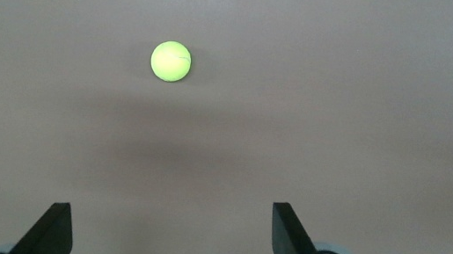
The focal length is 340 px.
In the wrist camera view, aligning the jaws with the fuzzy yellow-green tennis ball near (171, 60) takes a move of 2.8cm left and 5.9cm up.
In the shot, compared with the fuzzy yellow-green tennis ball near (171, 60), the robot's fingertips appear lower.
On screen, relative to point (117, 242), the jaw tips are higher.
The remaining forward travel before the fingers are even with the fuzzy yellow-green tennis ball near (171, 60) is 38.6cm.
